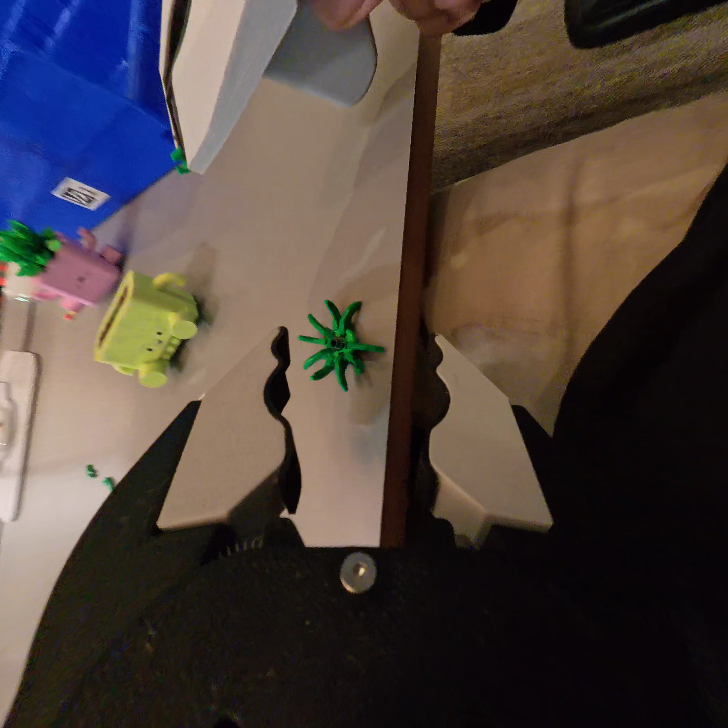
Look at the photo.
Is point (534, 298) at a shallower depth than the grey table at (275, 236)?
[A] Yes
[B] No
A
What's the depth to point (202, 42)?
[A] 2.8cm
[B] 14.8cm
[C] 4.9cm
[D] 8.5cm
D
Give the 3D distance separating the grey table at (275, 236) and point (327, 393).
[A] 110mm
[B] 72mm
A
